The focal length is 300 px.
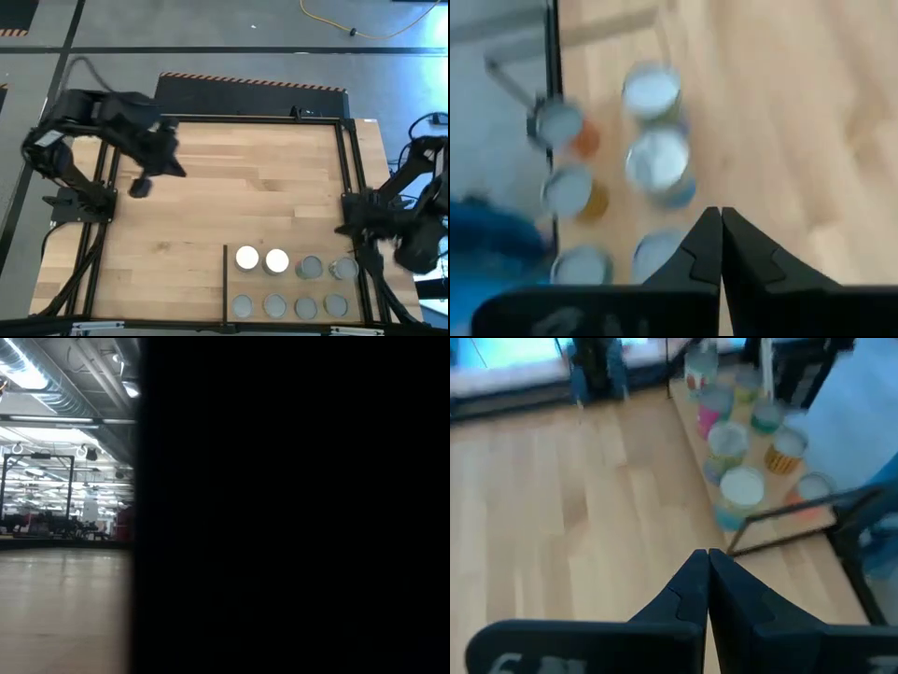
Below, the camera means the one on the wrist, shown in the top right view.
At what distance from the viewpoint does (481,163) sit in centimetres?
144.3

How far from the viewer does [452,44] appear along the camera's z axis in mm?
1718

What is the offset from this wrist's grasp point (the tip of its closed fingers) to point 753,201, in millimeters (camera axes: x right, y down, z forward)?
(94, 29, 310)

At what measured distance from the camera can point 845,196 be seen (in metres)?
0.396

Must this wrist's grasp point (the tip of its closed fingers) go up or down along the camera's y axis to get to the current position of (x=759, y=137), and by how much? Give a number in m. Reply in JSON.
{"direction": "up", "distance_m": 0.065}

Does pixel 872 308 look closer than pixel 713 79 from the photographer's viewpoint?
Yes

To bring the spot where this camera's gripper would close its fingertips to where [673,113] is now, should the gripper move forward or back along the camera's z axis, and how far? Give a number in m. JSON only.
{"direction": "forward", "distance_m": 0.236}

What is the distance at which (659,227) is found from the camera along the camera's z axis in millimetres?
389

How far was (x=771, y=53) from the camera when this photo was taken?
1.583ft

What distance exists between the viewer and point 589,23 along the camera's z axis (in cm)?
57.0

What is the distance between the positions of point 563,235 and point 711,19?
1.400 feet

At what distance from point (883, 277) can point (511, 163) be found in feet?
4.800

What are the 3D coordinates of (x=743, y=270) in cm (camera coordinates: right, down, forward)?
(1.8, 2.7, 7.7)

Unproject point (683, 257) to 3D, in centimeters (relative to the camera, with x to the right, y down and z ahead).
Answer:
(0.2, 2.0, 6.7)

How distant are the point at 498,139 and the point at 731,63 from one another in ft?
4.405

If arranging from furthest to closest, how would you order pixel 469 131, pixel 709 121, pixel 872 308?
pixel 469 131
pixel 709 121
pixel 872 308

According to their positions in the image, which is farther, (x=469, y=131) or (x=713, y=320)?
(x=469, y=131)

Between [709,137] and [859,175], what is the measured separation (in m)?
0.221

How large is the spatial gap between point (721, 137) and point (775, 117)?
0.089 m

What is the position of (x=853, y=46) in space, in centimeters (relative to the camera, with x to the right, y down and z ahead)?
(29.0, -19.7, 46.0)

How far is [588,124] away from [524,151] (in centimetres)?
116.5

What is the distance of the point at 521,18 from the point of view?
5.540 feet

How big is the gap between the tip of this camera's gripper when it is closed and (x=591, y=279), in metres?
0.296

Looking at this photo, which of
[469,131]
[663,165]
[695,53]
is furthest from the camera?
[469,131]

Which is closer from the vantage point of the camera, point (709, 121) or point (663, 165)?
point (663, 165)

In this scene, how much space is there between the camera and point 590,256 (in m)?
0.366

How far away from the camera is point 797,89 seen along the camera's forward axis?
17.94 inches
